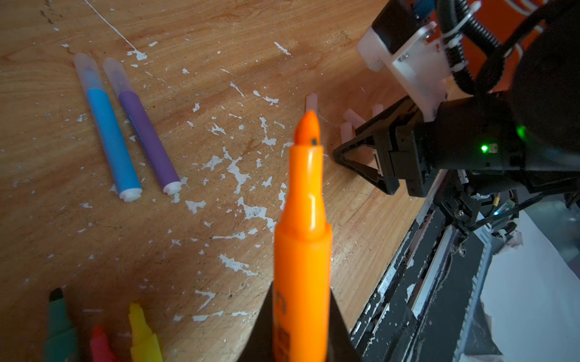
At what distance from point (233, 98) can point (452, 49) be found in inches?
8.15

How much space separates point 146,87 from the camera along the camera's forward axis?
20.7 centimetres

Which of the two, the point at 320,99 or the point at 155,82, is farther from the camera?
the point at 320,99

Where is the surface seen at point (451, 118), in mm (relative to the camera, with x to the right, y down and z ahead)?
(124, -41, 162)

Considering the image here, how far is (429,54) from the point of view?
0.523 feet

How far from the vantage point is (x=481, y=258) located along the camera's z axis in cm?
30.3

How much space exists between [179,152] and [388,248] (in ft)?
0.838

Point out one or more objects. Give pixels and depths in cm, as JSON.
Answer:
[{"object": "orange pen", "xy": [303, 204], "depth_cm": 5.2}]

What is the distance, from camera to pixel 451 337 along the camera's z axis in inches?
9.50

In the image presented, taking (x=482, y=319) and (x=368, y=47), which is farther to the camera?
(x=482, y=319)

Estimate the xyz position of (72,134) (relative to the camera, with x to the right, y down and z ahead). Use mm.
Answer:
(-189, -31, 173)

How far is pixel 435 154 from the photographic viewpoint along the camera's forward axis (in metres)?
0.175

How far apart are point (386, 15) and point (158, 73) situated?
0.737ft

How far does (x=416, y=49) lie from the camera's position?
6.27 inches

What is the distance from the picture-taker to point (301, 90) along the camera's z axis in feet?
0.926

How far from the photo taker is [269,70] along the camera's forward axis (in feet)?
0.895

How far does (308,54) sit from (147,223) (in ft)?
0.955
